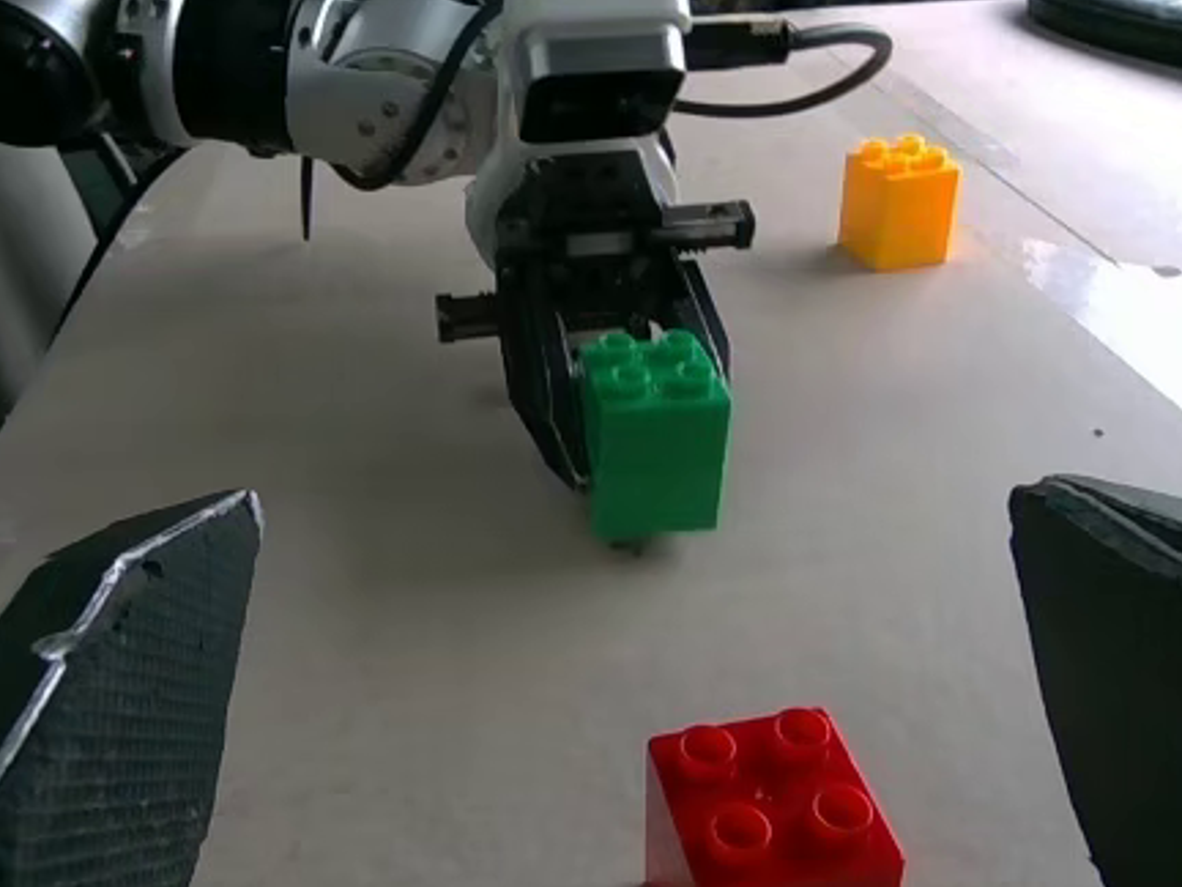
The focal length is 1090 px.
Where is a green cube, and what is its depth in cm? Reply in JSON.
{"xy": [658, 406], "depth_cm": 24.3}
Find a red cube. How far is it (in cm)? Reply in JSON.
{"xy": [772, 850], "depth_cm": 15.6}
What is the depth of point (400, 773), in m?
0.216
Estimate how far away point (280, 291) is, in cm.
40.9
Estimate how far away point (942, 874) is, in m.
0.190
